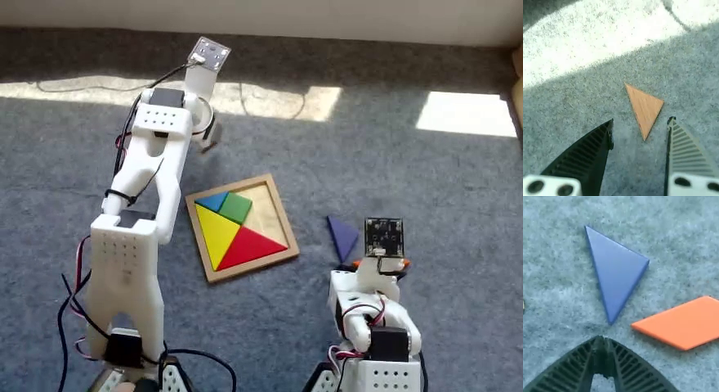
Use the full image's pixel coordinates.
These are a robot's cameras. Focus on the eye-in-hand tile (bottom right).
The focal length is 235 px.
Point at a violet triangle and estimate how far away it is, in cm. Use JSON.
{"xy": [616, 269], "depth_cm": 15.0}
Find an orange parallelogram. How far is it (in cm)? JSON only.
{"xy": [696, 321], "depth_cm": 14.3}
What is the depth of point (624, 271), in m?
0.15
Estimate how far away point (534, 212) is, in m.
0.17
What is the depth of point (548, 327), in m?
0.15
